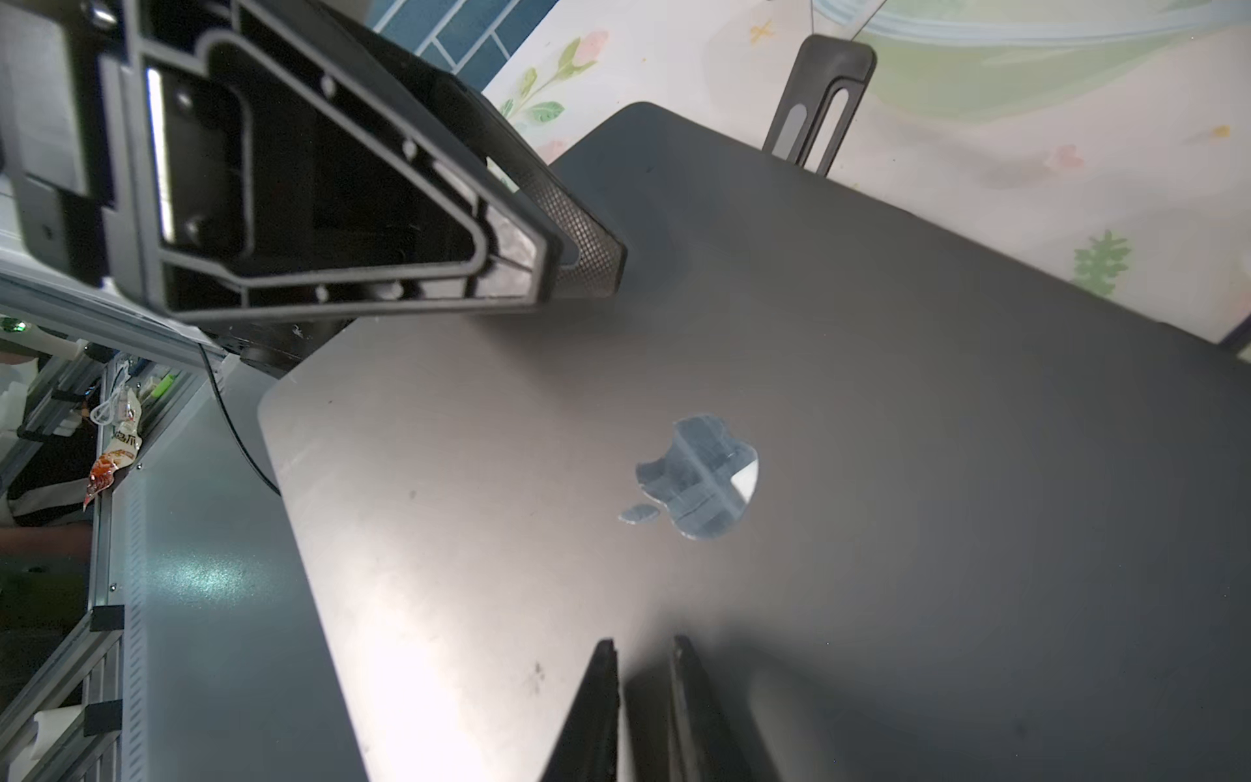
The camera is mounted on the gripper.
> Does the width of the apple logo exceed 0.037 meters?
No.
